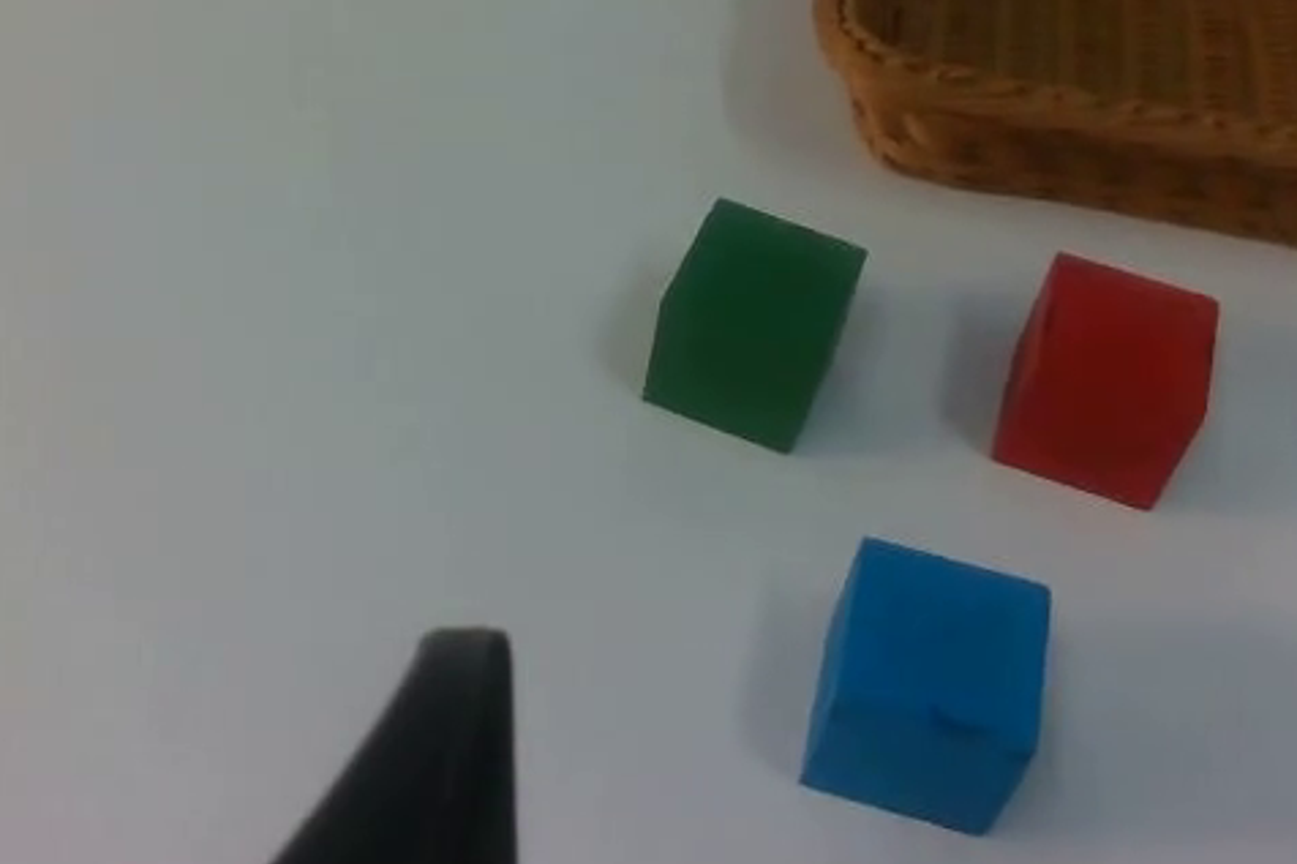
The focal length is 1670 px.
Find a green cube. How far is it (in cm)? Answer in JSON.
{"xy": [758, 325], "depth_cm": 48.3}
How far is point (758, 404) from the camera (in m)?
0.50
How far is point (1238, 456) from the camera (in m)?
0.53
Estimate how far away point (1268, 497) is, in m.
0.52
